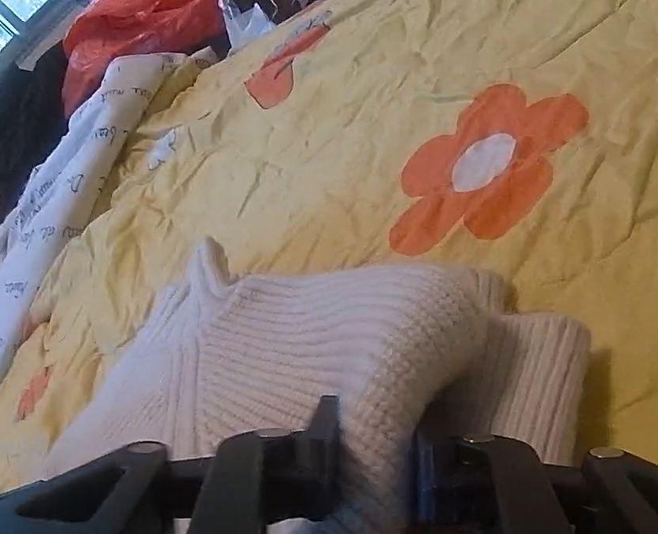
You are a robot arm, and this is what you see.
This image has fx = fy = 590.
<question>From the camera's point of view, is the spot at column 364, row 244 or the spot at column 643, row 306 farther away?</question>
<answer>the spot at column 364, row 244</answer>
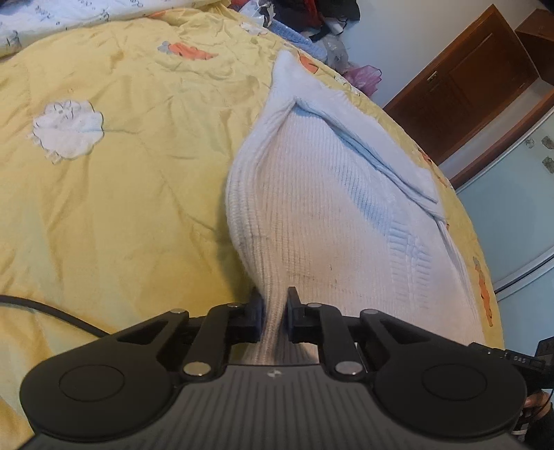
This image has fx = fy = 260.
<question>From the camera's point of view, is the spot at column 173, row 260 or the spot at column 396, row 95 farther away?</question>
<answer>the spot at column 396, row 95</answer>
